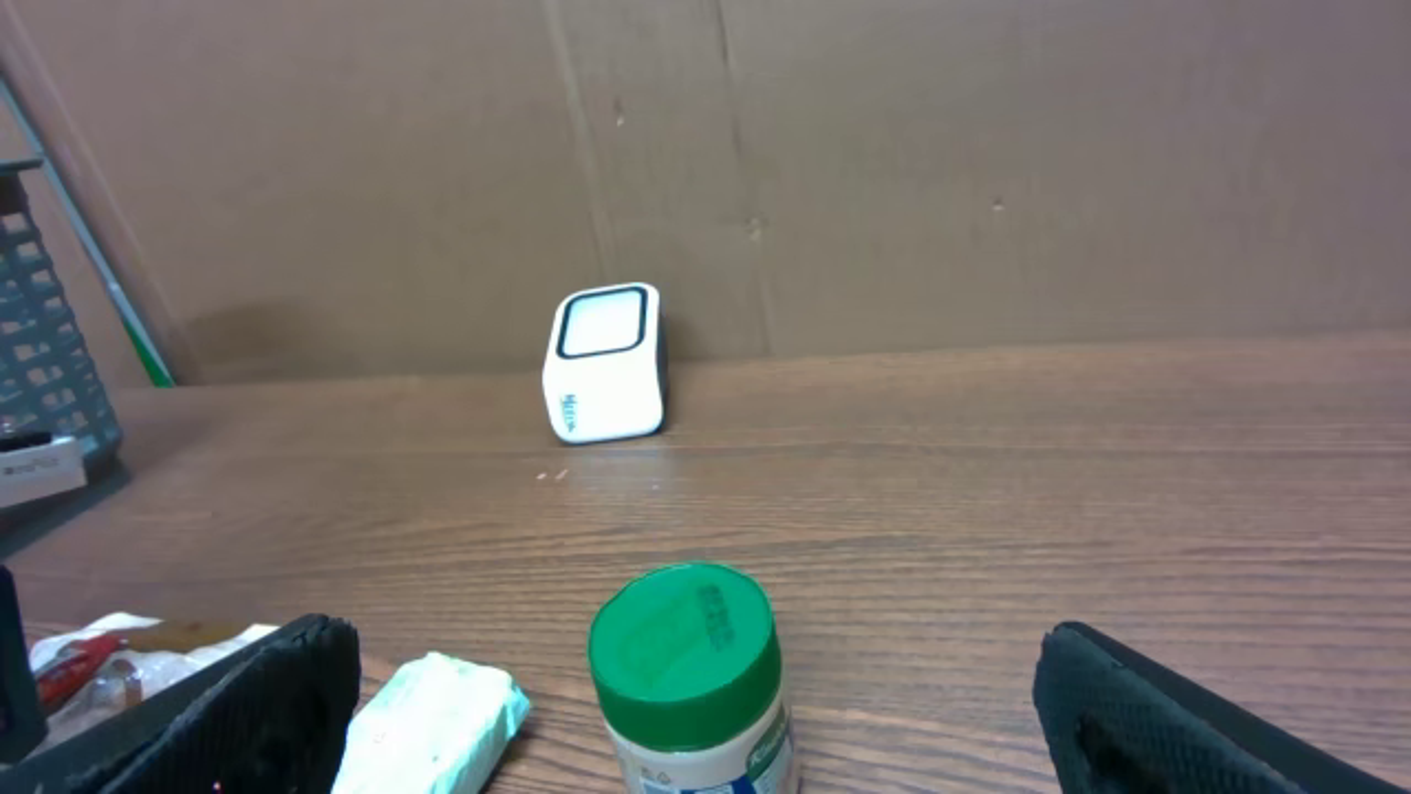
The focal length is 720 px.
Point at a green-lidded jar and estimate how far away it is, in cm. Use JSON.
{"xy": [684, 638], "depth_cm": 24.1}
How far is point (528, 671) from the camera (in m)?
0.353
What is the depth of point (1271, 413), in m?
0.436
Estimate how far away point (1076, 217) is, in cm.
52.5
